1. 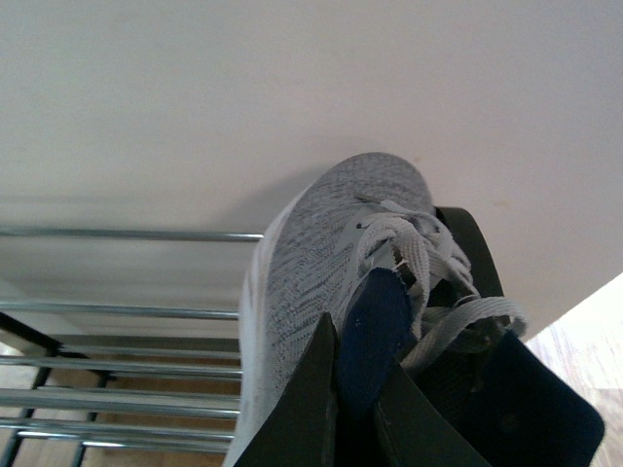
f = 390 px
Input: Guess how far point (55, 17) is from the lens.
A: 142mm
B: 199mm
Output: B
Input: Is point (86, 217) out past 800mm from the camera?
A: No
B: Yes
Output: A
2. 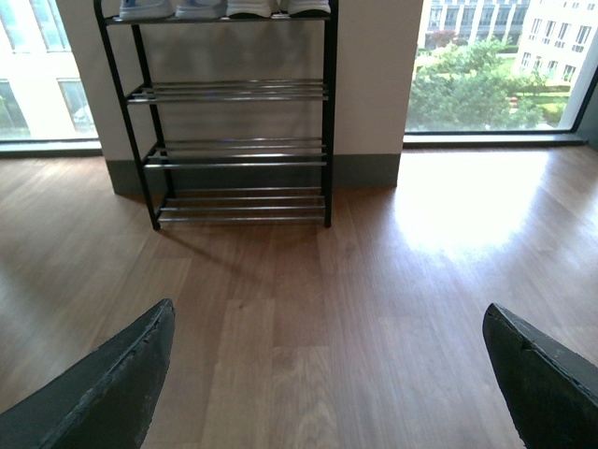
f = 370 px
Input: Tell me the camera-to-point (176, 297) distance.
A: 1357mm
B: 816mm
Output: B
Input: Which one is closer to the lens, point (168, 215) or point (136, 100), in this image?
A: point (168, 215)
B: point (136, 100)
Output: B
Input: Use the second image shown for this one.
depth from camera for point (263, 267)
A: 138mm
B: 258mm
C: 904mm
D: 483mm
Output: C
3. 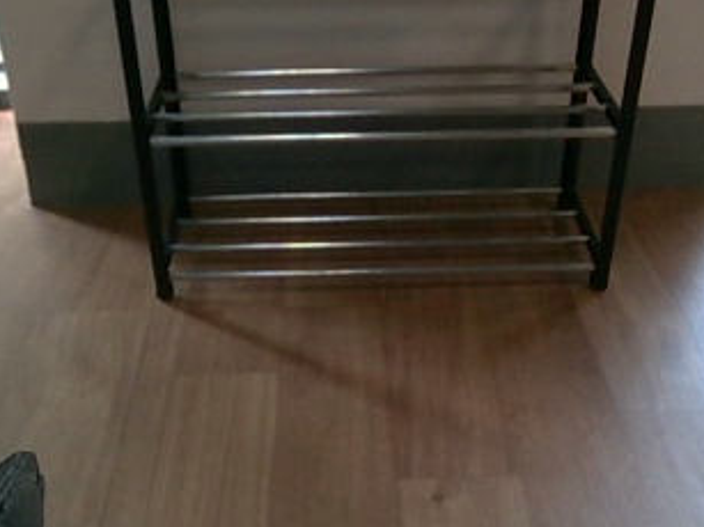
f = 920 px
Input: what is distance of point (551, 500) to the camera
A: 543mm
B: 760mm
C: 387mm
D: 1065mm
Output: B
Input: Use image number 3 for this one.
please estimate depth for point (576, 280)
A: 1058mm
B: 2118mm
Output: A
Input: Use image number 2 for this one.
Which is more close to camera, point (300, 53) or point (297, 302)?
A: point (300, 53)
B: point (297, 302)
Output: B
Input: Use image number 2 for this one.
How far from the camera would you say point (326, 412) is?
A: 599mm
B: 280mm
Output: A
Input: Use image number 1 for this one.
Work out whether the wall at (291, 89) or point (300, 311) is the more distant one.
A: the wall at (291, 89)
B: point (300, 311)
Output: A
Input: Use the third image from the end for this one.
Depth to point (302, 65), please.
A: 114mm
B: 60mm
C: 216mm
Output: C
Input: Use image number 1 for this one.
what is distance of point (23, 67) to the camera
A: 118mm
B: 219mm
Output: B
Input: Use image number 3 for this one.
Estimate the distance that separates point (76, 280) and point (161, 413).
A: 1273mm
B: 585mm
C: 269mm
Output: C
